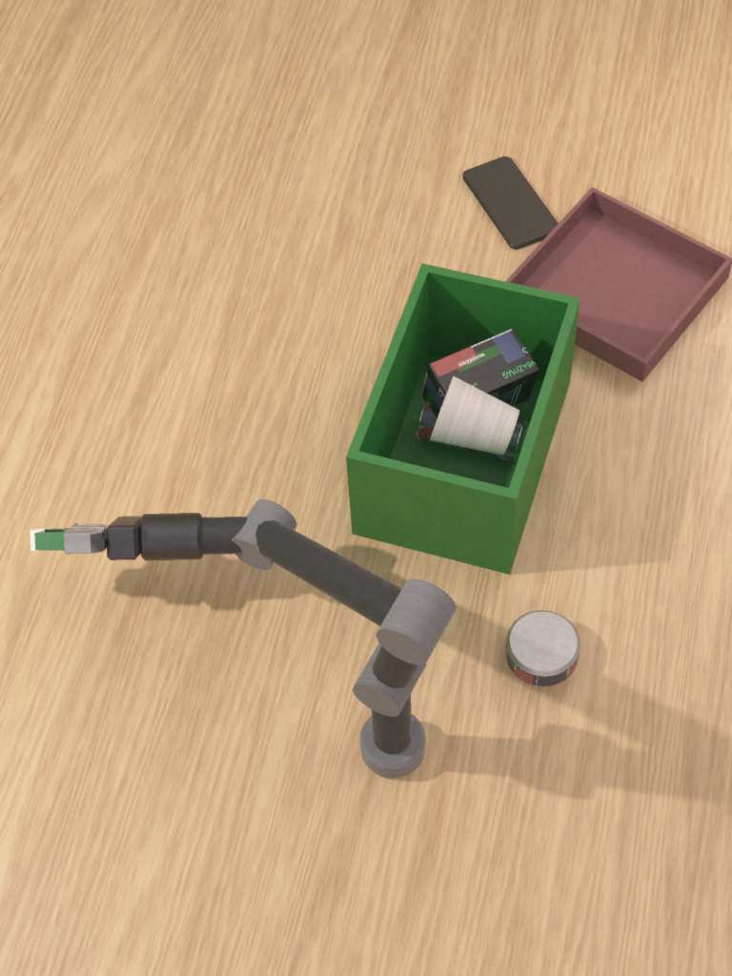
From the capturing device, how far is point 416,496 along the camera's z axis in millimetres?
1842

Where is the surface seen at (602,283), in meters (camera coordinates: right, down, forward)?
(0.320, -0.276, 2.160)

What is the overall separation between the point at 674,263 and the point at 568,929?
934 mm

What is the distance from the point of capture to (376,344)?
83.49 inches

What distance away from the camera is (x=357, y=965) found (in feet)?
5.501

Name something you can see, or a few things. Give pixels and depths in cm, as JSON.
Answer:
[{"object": "tray", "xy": [625, 279], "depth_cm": 216.2}, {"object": "phone", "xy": [510, 202], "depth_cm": 223.8}]

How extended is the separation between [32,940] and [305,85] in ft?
4.295

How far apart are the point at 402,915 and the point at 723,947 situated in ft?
1.107

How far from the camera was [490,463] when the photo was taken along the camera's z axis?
200.8 cm

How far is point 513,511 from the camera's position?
180.4 centimetres

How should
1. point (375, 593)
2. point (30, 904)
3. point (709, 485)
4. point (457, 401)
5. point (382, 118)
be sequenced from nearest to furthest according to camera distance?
1. point (375, 593)
2. point (30, 904)
3. point (457, 401)
4. point (709, 485)
5. point (382, 118)

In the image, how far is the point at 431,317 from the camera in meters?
2.037

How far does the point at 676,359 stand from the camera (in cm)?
209.0

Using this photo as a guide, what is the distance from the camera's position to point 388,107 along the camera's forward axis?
235.9cm

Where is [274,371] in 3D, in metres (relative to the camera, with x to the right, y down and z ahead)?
(-0.121, -0.153, 2.102)

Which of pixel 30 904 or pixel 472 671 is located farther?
pixel 472 671

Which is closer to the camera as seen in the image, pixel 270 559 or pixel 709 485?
pixel 270 559

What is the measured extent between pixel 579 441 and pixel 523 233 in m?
0.347
